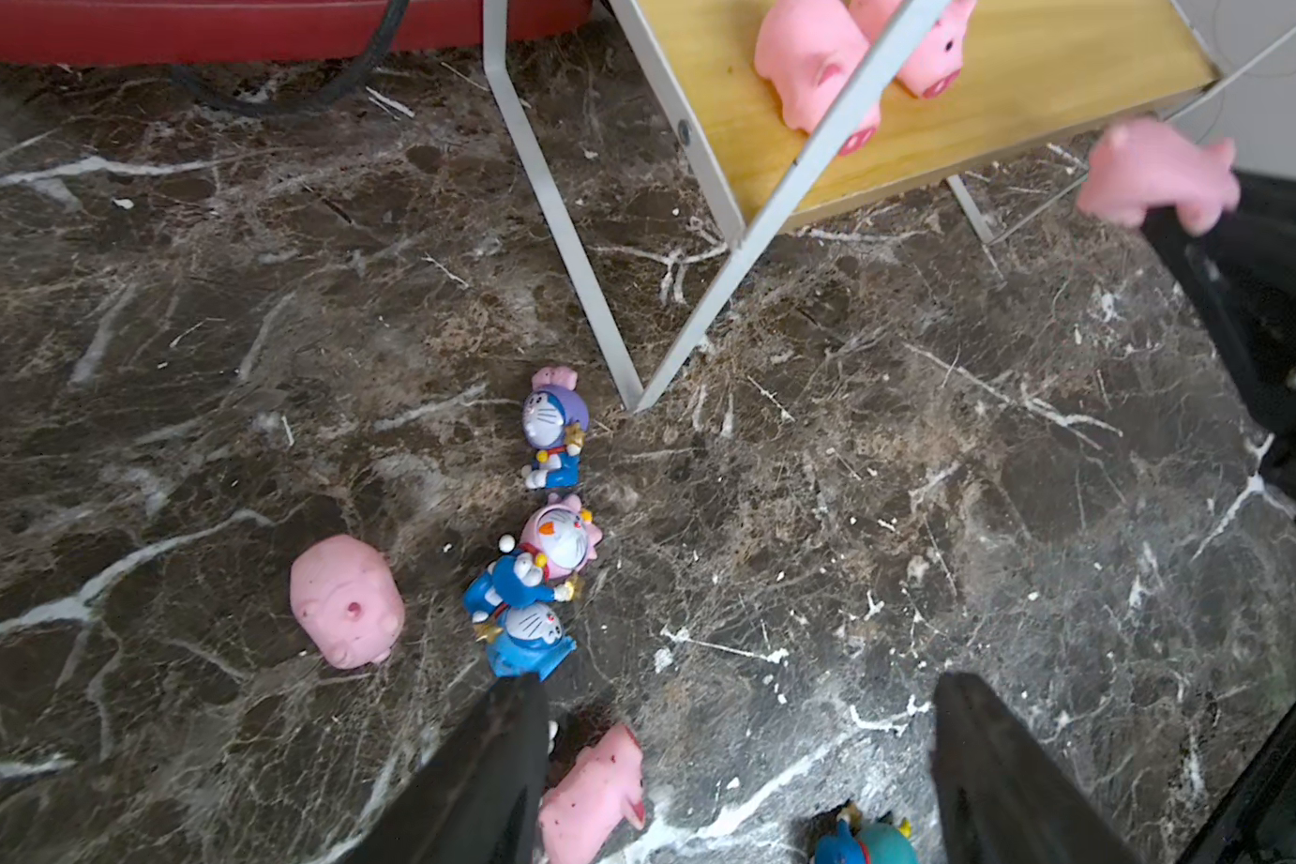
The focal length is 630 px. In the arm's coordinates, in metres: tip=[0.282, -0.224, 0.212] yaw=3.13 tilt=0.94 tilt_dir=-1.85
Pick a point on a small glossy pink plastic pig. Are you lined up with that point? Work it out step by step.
Small glossy pink plastic pig: pixel (340, 583)
Spot straight below the gripper: (574, 668)
Error right in the picture ≈ -0.089 m
Error up in the picture ≈ 0.028 m
Picture right, in the arm's axes = (cos(yaw), sin(yaw)) = (cos(3.13), sin(3.13)) = (-1.000, 0.012)
Picture up, in the arm's axes = (-sin(yaw), cos(yaw)) = (-0.012, -1.000)
Move = error right × picture right + error up × picture up = -0.089 × (-1.000, 0.012) + 0.028 × (-0.012, -1.000) = (0.089, -0.029) m
New position = tip + move = (0.282, -0.224) + (0.089, -0.029) = (0.371, -0.253) m
Length of the move = √(0.089² + (-0.029)²) = 0.094 m
Lined up (within 0.02 m)? 0.094 ≥ 0.02, so no
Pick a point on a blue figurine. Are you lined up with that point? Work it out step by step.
Blue figurine: pixel (866, 860)
Spot straight below the gripper: (574, 668)
Error right in the picture ≈ 0.126 m
Error up in the picture ≈ -0.069 m
Picture right, in the arm's axes = (cos(yaw), sin(yaw)) = (cos(3.13), sin(3.13)) = (-1.000, 0.012)
Picture up, in the arm's axes = (-sin(yaw), cos(yaw)) = (-0.012, -1.000)
Move = error right × picture right + error up × picture up = 0.126 × (-1.000, 0.012) + (-0.069) × (-0.012, -1.000) = (-0.125, 0.071) m
New position = tip + move = (0.282, -0.224) + (-0.125, 0.071) = (0.157, -0.153) m
Length of the move = √((-0.125)² + 0.071²) = 0.144 m
Lined up (within 0.02 m)? 0.144 ≥ 0.02, so no
